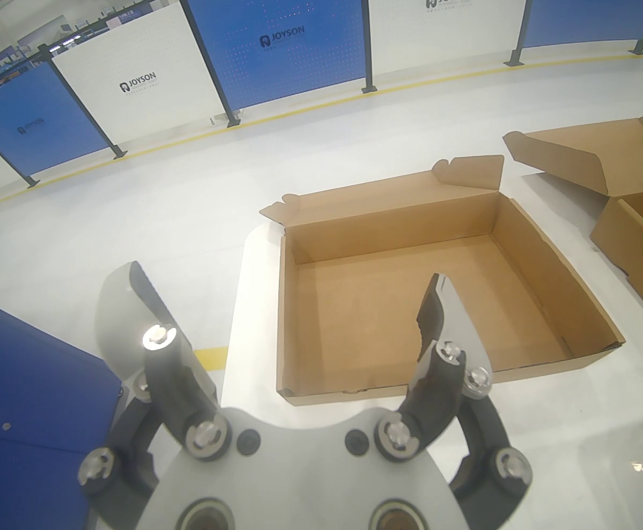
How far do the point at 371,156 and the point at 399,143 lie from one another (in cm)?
25.6

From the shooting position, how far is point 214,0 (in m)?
1.981

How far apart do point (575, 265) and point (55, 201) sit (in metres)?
3.982

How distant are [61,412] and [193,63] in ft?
9.758

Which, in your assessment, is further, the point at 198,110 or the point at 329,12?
the point at 198,110

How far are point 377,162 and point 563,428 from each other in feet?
6.045

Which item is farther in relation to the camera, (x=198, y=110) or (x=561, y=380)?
(x=198, y=110)

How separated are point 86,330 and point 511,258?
6.405ft

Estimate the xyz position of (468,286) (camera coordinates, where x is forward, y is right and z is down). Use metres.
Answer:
(0.347, 0.196, 0.029)

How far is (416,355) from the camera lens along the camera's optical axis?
0.302 m

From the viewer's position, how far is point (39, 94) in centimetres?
224.2

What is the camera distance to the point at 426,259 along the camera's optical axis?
0.387 metres

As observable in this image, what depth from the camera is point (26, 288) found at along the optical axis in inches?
66.08

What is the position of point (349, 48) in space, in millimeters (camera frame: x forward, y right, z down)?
(2385, 271, -2077)

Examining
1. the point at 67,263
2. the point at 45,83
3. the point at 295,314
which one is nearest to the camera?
the point at 295,314

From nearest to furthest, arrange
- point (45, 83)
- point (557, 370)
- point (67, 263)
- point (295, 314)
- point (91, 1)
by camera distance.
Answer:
point (557, 370) → point (295, 314) → point (67, 263) → point (91, 1) → point (45, 83)

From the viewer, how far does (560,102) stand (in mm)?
1954

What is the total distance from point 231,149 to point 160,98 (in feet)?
3.527

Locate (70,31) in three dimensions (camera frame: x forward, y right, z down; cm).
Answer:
(202.9, -241.5, -226.8)

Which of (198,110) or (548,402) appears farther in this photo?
(198,110)

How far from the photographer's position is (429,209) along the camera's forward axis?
37.6 centimetres

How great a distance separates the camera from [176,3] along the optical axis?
1955 mm

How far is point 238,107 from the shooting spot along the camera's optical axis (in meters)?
2.748
